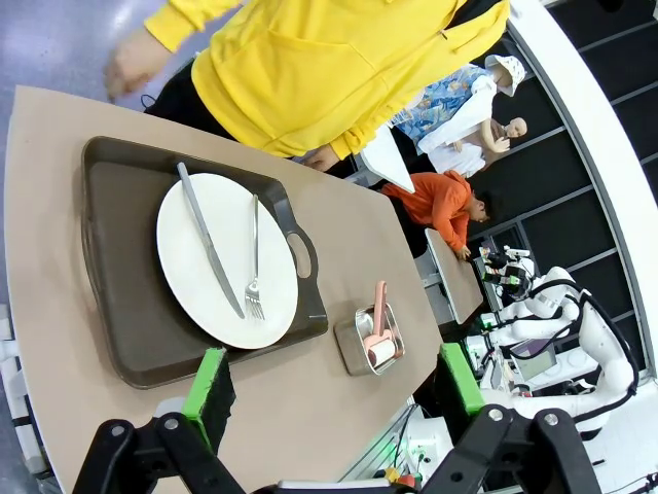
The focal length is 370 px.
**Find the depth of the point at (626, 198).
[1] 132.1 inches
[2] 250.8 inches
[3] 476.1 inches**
[1] 132.1 inches

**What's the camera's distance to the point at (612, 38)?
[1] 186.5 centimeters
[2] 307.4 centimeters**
[2] 307.4 centimeters

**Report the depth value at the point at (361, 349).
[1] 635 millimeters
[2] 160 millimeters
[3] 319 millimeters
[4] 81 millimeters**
[1] 635 millimeters

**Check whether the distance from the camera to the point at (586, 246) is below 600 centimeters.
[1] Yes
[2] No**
[1] Yes

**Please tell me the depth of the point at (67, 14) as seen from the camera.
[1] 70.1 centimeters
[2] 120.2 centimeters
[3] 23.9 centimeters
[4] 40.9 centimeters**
[2] 120.2 centimeters

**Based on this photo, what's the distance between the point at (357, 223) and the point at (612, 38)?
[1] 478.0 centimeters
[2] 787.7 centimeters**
[1] 478.0 centimeters

